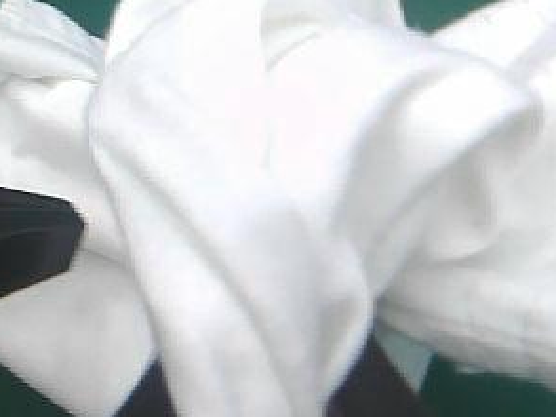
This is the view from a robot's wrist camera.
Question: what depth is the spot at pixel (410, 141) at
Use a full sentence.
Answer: The photo places the spot at pixel (410, 141) at a depth of 4.4 inches.

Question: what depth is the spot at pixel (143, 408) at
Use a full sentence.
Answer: The photo places the spot at pixel (143, 408) at a depth of 3.5 inches.

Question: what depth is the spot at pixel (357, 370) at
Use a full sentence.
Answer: The photo places the spot at pixel (357, 370) at a depth of 3.8 inches.

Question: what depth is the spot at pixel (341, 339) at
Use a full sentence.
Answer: The photo places the spot at pixel (341, 339) at a depth of 3.7 inches.

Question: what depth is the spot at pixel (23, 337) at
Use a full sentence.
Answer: The photo places the spot at pixel (23, 337) at a depth of 13.3 inches.

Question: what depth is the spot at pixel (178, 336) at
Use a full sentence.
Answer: The photo places the spot at pixel (178, 336) at a depth of 3.5 inches.

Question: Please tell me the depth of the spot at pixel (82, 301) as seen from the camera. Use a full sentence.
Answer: The spot at pixel (82, 301) has a depth from the camera of 12.9 inches.

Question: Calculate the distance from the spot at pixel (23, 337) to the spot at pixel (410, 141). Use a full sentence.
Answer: As the crow flies, the spot at pixel (23, 337) to the spot at pixel (410, 141) is 10.1 inches.

